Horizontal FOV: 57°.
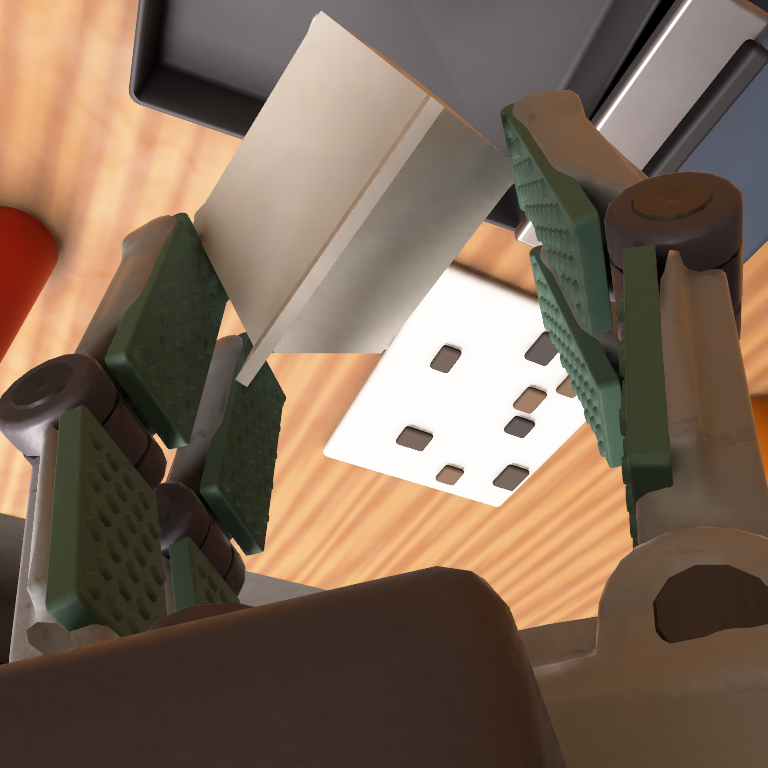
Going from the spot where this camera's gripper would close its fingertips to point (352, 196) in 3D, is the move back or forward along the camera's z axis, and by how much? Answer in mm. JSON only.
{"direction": "back", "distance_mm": 28}

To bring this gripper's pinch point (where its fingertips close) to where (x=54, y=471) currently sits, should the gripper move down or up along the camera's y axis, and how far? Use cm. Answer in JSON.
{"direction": "down", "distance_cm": 2.4}

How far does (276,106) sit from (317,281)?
0.051 m

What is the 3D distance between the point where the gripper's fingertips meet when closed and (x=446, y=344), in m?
0.381

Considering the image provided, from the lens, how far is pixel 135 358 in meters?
0.104

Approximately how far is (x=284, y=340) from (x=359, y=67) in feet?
0.152

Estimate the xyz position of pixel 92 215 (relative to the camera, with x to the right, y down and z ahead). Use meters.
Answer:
(-0.187, -0.108, 0.453)

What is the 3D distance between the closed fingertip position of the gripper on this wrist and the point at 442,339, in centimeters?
37.7

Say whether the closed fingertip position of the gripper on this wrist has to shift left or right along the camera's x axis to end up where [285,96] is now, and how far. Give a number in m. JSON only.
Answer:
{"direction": "left", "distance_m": 0.018}

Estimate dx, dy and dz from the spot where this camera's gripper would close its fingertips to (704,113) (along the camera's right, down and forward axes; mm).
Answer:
(143, -107, 178)

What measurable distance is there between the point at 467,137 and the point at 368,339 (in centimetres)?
4.6

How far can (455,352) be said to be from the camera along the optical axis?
0.512 m

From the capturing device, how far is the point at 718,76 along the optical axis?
1.018 ft

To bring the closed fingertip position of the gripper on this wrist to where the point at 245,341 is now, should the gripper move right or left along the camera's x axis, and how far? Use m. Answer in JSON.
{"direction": "left", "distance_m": 0.029}

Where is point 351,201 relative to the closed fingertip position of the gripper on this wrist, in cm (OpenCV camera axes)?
(-0.4, -1.4, -2.8)

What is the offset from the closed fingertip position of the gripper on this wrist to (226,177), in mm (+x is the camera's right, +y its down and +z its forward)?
(-30, -27, 3)

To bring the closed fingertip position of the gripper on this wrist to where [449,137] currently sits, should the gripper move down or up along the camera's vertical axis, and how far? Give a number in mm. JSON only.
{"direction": "up", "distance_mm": 25}

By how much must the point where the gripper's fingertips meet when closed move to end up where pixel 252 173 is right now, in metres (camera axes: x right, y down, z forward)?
(-0.024, -0.026, -0.004)

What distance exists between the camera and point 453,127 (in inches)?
4.29

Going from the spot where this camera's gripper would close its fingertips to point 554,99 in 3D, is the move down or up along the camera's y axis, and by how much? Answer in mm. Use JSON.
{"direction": "up", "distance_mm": 34}
